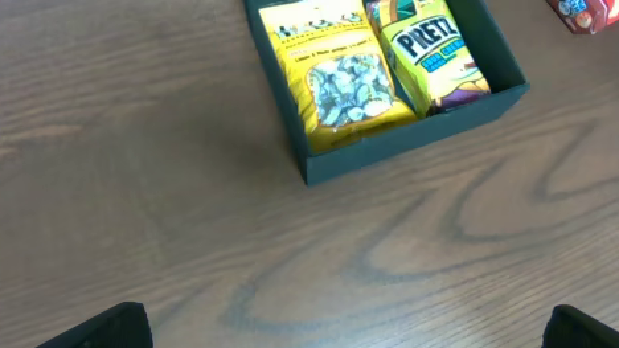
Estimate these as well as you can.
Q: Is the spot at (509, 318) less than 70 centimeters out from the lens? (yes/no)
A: Yes.
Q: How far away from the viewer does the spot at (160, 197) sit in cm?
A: About 40.5 centimeters.
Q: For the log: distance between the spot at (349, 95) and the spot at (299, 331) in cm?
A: About 21.3 centimeters.
